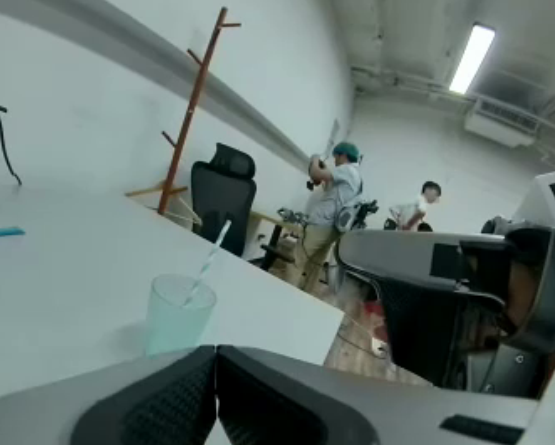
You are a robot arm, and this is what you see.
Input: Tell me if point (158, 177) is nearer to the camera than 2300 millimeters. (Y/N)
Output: Y
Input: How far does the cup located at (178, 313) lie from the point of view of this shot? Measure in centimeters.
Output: Approx. 24.3 centimeters
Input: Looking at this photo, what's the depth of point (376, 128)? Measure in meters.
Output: Approx. 4.188 meters
